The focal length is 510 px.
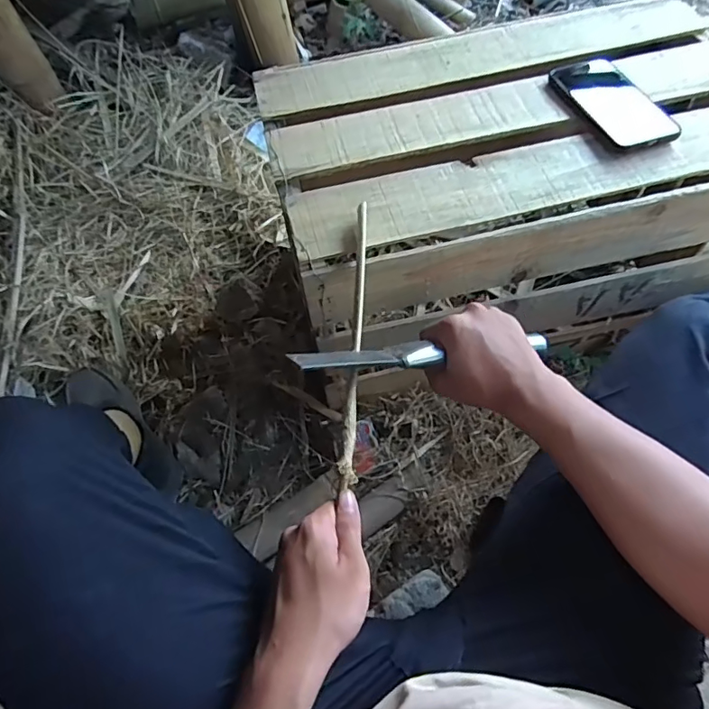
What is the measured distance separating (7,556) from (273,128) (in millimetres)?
531

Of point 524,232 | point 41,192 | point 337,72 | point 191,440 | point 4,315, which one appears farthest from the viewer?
point 41,192

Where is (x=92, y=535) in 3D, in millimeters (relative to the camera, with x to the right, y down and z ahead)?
(-161, 111, 313)

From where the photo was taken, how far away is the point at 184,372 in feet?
2.89

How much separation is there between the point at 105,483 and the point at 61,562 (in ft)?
0.17

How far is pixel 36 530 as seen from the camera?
31.1cm

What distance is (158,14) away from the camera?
1.34 meters

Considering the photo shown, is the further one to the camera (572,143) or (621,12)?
(621,12)

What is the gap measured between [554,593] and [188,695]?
275 mm

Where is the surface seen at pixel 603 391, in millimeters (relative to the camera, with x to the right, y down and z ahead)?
(230, 35, 471)

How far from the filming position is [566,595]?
0.40 meters

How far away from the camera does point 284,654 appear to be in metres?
0.32

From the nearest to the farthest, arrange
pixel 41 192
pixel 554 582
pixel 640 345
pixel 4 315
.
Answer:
pixel 554 582 → pixel 640 345 → pixel 4 315 → pixel 41 192

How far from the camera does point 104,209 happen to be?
101.8cm

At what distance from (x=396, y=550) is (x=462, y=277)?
1.233ft

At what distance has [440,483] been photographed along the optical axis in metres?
0.68

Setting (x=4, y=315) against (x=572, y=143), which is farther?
(x=4, y=315)

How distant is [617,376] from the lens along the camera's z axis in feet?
1.52

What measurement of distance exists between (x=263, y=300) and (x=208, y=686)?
68.1 centimetres

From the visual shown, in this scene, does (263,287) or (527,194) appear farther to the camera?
(263,287)

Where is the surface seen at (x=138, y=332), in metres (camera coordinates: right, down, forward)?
(-0.379, -0.039, 0.893)

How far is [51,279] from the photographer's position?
921 millimetres

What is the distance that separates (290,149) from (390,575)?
21.83 inches
